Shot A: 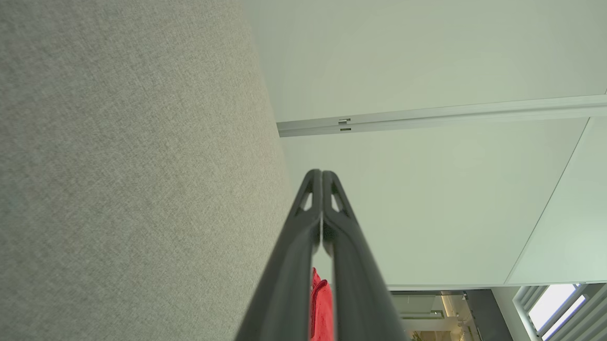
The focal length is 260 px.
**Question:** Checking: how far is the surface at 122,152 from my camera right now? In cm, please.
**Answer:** 15.3 centimetres

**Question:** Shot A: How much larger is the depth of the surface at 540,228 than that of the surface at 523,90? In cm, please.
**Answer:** 29.4 centimetres

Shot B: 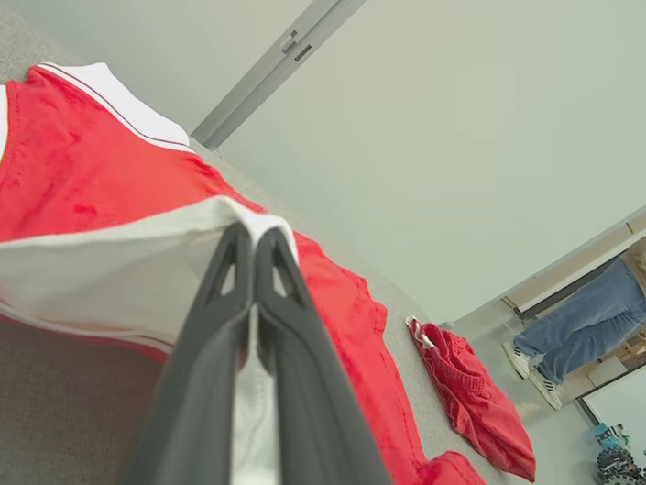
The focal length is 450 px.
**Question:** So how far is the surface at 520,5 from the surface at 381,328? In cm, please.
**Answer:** 63.9 centimetres

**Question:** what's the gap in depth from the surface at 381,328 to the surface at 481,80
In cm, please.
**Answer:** 38.3 centimetres

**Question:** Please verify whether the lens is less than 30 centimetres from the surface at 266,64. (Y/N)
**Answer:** N

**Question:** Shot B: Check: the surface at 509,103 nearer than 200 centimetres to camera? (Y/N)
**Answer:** Y

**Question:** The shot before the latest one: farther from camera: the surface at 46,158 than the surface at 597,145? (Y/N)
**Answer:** N

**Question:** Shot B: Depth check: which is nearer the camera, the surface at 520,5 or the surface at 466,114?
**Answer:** the surface at 520,5

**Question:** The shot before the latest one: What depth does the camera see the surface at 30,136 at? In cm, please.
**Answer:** 10.9 centimetres

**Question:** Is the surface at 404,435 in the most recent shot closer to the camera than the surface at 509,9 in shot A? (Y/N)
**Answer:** Y

